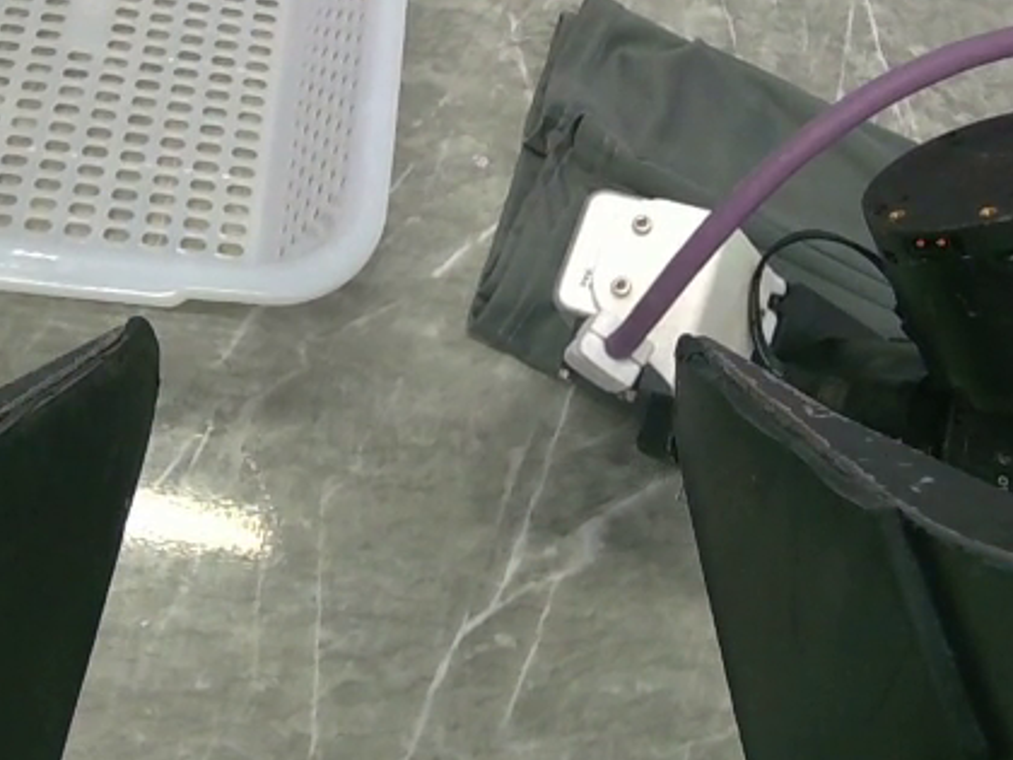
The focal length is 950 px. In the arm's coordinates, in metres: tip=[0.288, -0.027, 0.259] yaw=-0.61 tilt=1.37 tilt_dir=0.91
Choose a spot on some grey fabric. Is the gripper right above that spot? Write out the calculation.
Grey fabric: at (642, 112)
Where the gripper would land: (280, 570)
Error right in the picture ≈ 0.155 m
Error up in the picture ≈ 0.223 m
Picture right, in the arm's axes = (cos(yaw), sin(yaw)) = (cos(-0.61), sin(-0.61)) = (0.820, -0.573)
Picture up, in the arm's axes = (-sin(yaw), cos(yaw)) = (0.573, 0.820)
Move = error right × picture right + error up × picture up = 0.155 × (0.820, -0.573) + 0.223 × (0.573, 0.820) = (0.255, 0.094) m
Goal = tip + move = (0.288, -0.027) + (0.255, 0.094) = (0.543, 0.067) m
Length of the move = √(0.255² + 0.094²) = 0.272 m
Lined up (within 0.02 m)? 0.272 ≥ 0.02, so no
